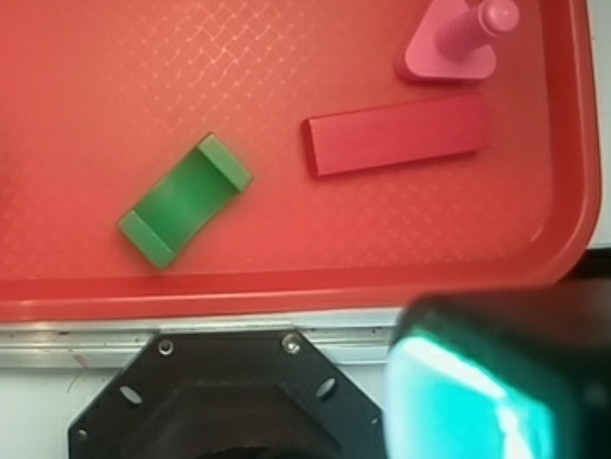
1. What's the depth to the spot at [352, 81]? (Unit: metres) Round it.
0.30 m
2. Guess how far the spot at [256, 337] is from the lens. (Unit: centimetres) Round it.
27 cm
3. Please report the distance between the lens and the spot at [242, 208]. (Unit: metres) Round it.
0.28 m
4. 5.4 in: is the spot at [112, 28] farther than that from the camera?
yes
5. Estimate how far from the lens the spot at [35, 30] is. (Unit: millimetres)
258 mm
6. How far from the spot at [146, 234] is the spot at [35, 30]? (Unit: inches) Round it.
5 in
